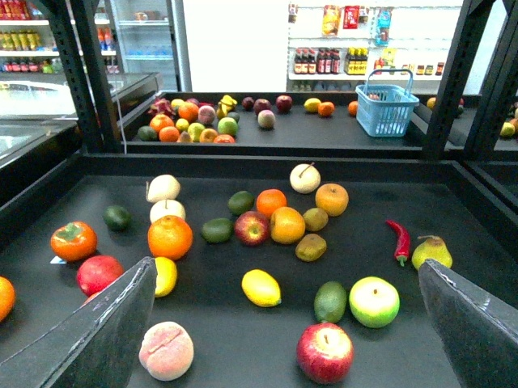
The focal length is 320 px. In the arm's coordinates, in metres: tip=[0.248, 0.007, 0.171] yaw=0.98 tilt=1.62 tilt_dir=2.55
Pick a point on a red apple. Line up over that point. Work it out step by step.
Red apple: at (324, 352)
Where the gripper would land: below the picture
Offset right in the picture ≈ 0.075 m
Offset up in the picture ≈ 0.232 m
Picture right, in the arm's axes = (cos(yaw), sin(yaw)) = (cos(0.98), sin(0.98)) = (0.557, 0.830)
Picture up, in the arm's axes = (-sin(yaw), cos(yaw)) = (-0.830, 0.557)
Move = offset right × picture right + offset up × picture up = 0.075 × (0.557, 0.830) + 0.232 × (-0.830, 0.557) = (-0.151, 0.191) m
Goal = tip + move = (0.248, 0.007) + (-0.151, 0.191) = (0.097, 0.198) m
Length of the move = √((-0.151)² + 0.191²) = 0.243 m
Lined up already (within 0.02 m)? 0.243 ≥ 0.02, so no
